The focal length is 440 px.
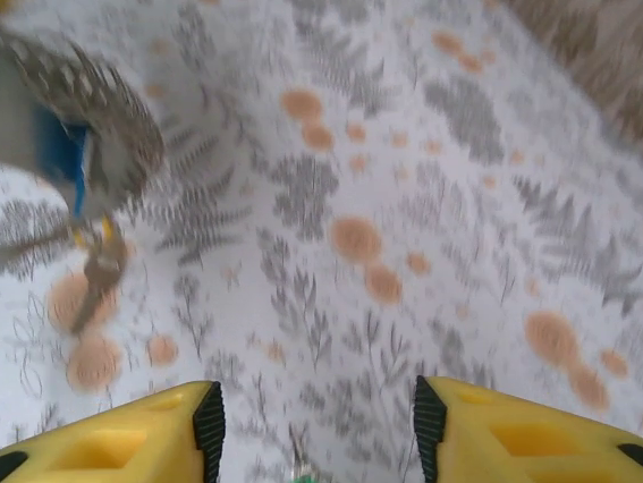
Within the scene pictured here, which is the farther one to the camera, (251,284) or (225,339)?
(251,284)

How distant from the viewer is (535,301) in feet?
1.200

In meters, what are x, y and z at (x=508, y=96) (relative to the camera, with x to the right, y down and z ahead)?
(0.217, -0.167, 0.510)

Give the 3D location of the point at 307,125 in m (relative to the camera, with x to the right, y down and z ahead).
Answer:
(-0.012, -0.105, 0.399)

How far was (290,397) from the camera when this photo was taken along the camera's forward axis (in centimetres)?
27.5

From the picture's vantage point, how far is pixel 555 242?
0.407 metres

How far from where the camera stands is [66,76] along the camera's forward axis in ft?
0.467

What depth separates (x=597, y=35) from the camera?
56.6 centimetres

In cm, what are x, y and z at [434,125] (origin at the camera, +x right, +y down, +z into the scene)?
(11.5, -11.8, 44.7)

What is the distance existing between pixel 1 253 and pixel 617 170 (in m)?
0.580

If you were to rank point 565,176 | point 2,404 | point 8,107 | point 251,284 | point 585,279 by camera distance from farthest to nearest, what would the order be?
point 565,176 → point 585,279 → point 251,284 → point 2,404 → point 8,107

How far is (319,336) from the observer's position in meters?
0.300

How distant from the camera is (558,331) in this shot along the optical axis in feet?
1.169

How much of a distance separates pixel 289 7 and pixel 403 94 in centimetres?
16.5

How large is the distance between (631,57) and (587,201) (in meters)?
0.231

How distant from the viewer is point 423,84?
1.568 ft

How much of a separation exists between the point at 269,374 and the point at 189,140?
0.197m

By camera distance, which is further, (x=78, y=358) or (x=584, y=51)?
(x=584, y=51)

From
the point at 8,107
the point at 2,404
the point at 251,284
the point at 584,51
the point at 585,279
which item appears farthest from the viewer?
the point at 584,51

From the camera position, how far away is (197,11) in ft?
1.443

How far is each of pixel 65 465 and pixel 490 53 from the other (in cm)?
60.6

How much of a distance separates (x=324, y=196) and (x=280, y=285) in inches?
3.53
